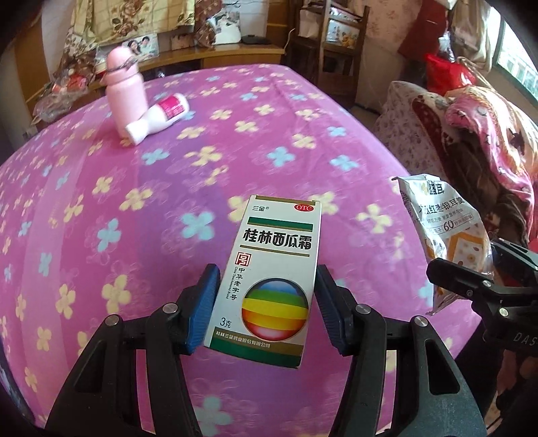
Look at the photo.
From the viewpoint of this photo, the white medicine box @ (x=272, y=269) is 10.9 cm away.
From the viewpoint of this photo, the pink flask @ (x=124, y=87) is 21.6 cm away.
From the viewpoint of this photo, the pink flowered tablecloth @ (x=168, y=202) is 21.9 cm away.
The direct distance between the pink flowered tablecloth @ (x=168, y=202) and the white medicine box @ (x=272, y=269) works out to 16.6 cm.
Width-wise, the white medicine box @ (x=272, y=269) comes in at 4.9 cm.
